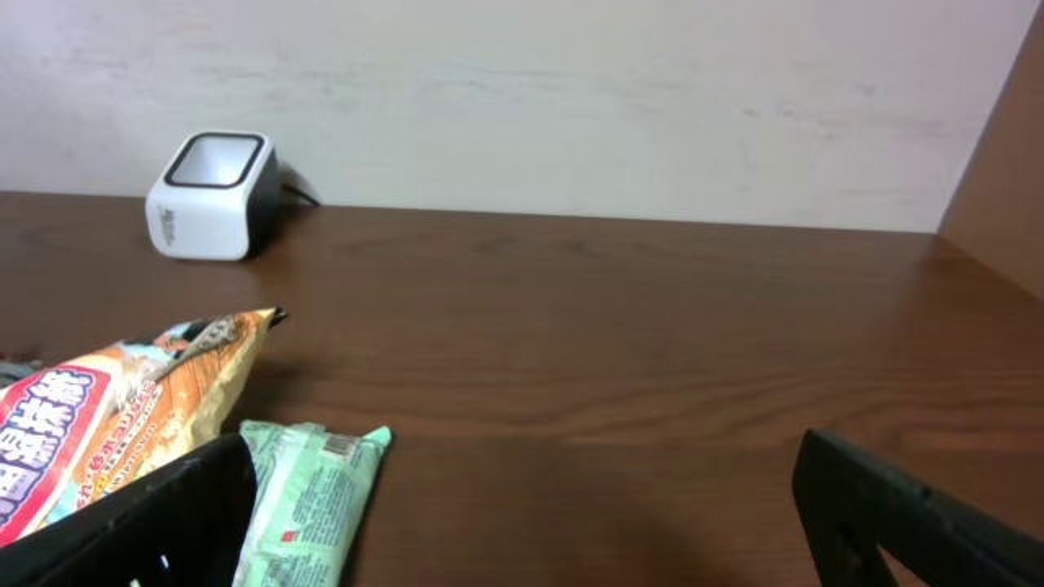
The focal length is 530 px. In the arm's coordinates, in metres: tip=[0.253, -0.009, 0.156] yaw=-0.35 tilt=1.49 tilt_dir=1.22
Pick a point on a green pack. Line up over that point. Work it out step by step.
Green pack: pixel (310, 499)
Spot straight below the gripper: below the picture
Gap right in the picture ≈ -0.092 m
Gap up in the picture ≈ 0.100 m
Picture right, in the arm's axes = (cos(yaw), sin(yaw)) = (cos(-0.35), sin(-0.35)) = (0.939, -0.343)
Picture up, in the arm's axes = (-sin(yaw), cos(yaw)) = (0.343, 0.939)
Move = gap right * picture right + gap up * picture up = -0.092 * (0.939, -0.343) + 0.100 * (0.343, 0.939) = (-0.052, 0.125) m
New position = tip + move = (0.253, -0.009) + (-0.052, 0.125) = (0.201, 0.116) m
Distance to move = sqrt((-0.052)^2 + 0.125^2) = 0.135 m
Lined up before moving (within 0.02 m)? 0.135 >= 0.02, so no
